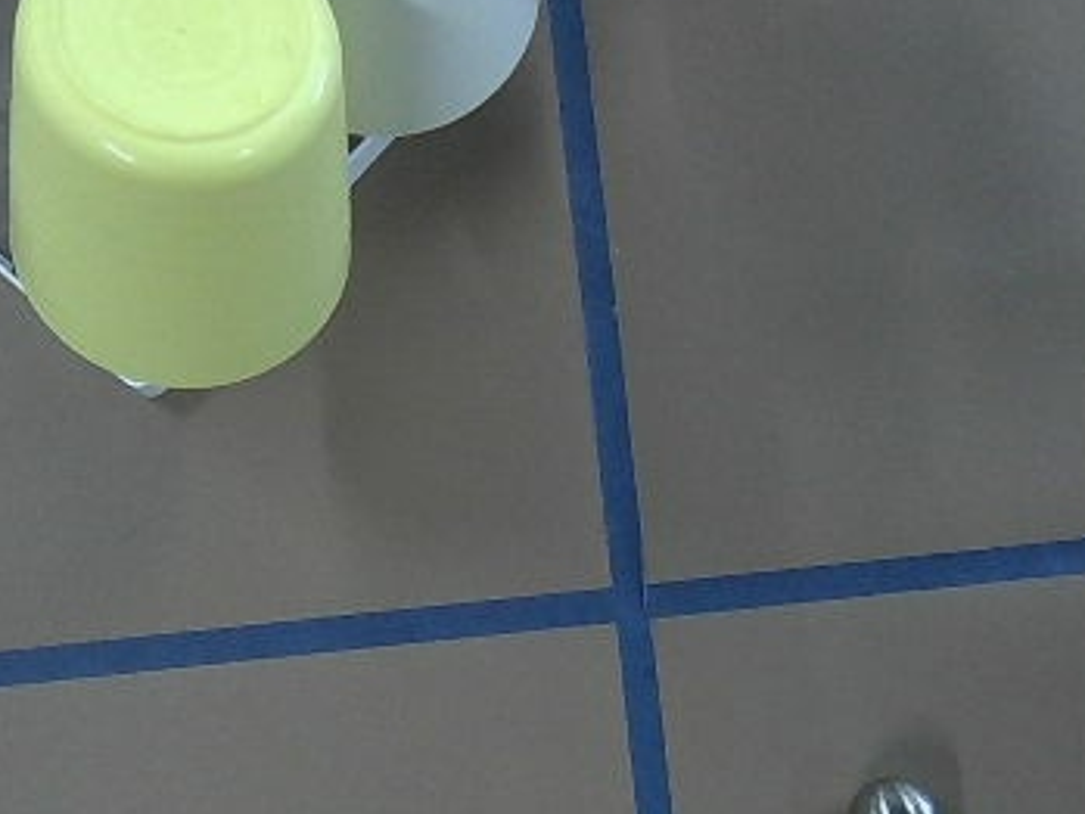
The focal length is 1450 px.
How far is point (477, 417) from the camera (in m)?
0.409
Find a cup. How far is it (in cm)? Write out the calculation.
Position in the image: (178, 144)
Opposite edges: (10, 146), (343, 146)
Size in the image = 343 - 10 = 333 px
Actual size ≈ 6.1 cm
Depth = focal length · actual size / size in the image = 1450 · 6.1 / 333 = 26.6 cm
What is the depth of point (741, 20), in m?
0.419
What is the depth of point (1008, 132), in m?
0.417
